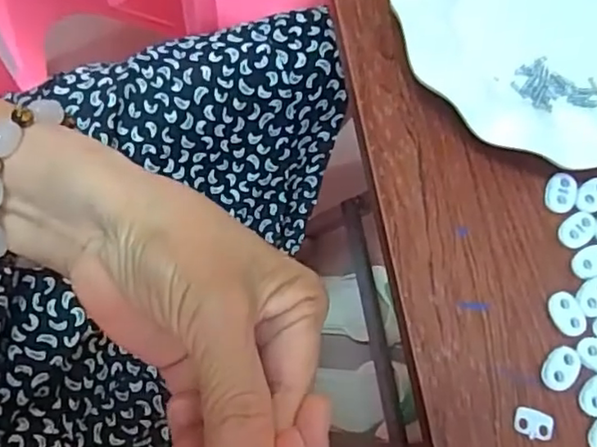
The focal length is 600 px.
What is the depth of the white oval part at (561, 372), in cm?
30.0
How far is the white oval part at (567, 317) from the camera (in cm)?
30.8
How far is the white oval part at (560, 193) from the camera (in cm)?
32.6
